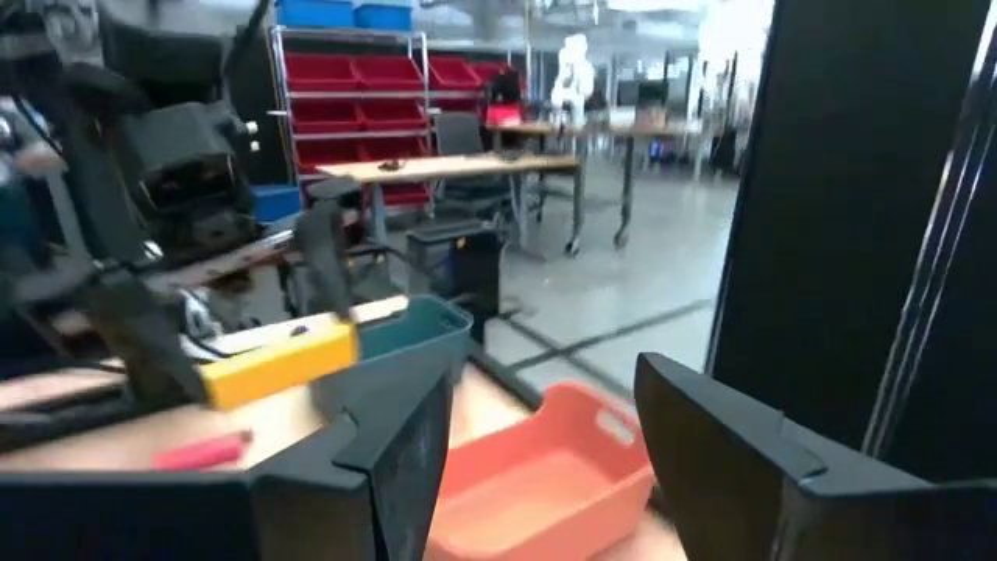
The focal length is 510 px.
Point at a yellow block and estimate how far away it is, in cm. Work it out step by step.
Position in the image: (282, 365)
Edge pixels: (274, 342), (289, 387)
Apparent size = √((289 − 274)² + (387 − 342)²) = 47 px
Physical size ≈ 2.5 cm
Distance = focal length × physical size ÷ apparent size = 510 × 2.5 ÷ 47 = 27.1 cm
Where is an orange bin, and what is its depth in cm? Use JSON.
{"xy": [546, 490], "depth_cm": 46.3}
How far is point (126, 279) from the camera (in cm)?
25.3
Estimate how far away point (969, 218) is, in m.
0.931
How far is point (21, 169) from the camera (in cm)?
200.3
